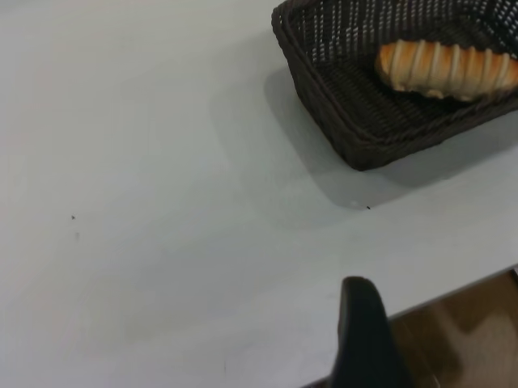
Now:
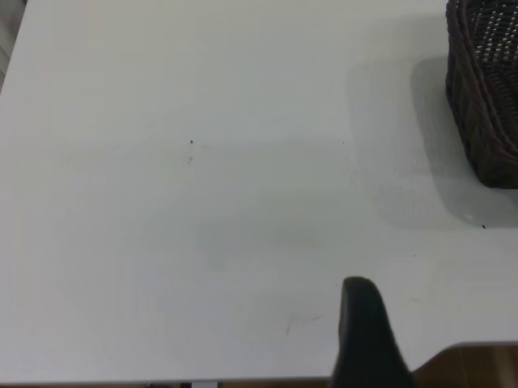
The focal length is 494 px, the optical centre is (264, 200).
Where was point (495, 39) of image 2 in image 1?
[325, 39]
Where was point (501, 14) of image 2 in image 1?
[322, 17]
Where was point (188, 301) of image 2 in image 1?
[119, 377]
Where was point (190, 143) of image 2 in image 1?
[72, 220]
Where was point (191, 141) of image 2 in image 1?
[73, 218]
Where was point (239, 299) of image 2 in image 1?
[170, 356]
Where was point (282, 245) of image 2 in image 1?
[195, 288]
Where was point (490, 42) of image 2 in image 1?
[321, 43]
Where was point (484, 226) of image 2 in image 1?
[368, 207]
